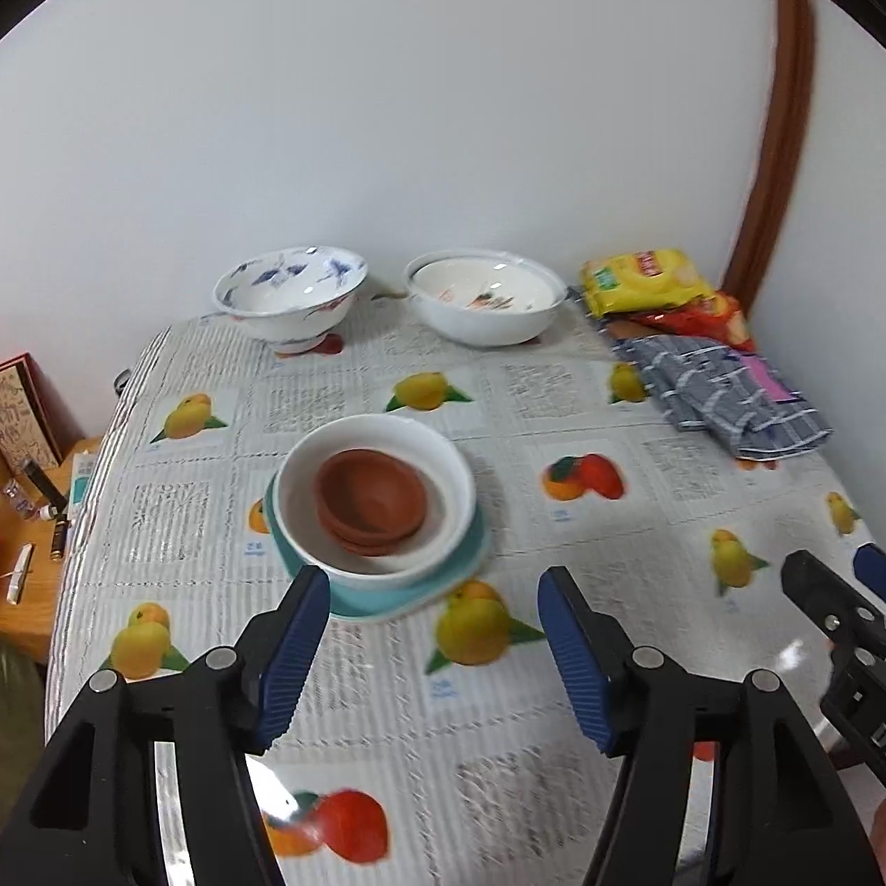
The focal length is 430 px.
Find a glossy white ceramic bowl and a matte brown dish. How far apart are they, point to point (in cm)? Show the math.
Glossy white ceramic bowl: at (288, 297), depth ≈ 50.0 cm
Matte brown dish: at (369, 495), depth ≈ 27.4 cm
Offset across the image ≈ 27.9 cm
Depth offset = 50.0 − 27.4 = 22.6 cm
Total distance = √(offset across the image² + depth offset²) = √(27.9² + 22.6²) = 35.9 cm
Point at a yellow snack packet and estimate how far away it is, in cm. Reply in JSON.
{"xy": [663, 278], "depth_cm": 48.5}
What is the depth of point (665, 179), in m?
0.481
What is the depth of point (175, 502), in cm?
32.1
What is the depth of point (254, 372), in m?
0.440
